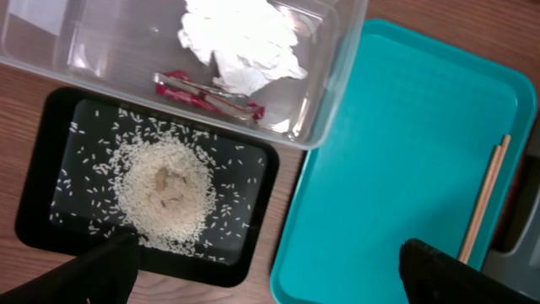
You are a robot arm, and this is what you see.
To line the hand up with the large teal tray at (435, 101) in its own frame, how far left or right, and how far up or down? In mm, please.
Right 236 mm / down 33 mm
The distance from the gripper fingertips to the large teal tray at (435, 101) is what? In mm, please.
392 mm
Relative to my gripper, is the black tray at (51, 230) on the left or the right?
Left
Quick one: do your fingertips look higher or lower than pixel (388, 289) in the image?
Higher
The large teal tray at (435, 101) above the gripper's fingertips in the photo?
Yes
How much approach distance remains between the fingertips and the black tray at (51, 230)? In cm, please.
19.2 cm
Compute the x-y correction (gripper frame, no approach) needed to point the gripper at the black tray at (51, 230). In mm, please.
Left 275 mm / down 166 mm
